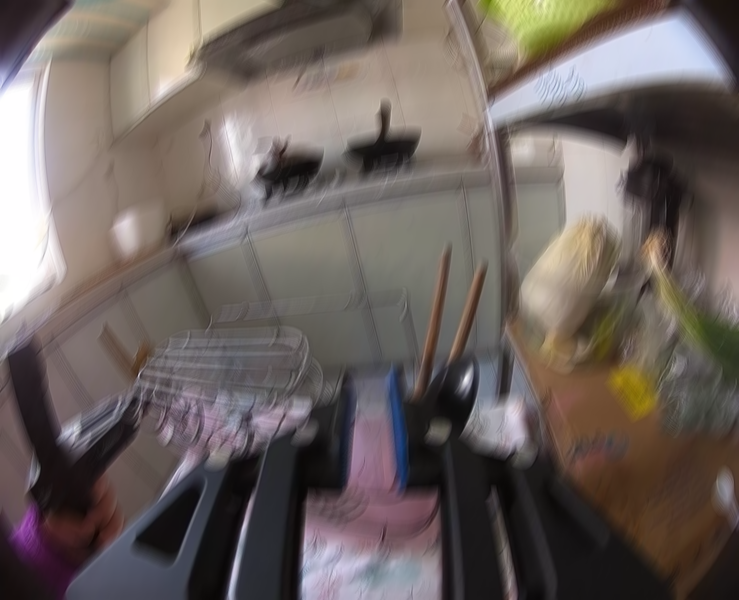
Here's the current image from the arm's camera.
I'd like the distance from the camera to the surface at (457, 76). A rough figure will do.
1041mm.
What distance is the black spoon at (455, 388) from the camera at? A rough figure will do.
118mm.
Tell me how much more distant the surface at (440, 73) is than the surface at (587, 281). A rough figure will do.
742mm.
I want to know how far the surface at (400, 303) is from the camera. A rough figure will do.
1040mm.
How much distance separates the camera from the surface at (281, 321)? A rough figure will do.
1133mm.
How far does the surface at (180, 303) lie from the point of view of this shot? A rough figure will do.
1028mm.
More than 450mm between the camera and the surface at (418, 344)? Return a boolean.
True
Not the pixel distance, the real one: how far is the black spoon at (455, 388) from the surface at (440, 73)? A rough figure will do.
1548mm.
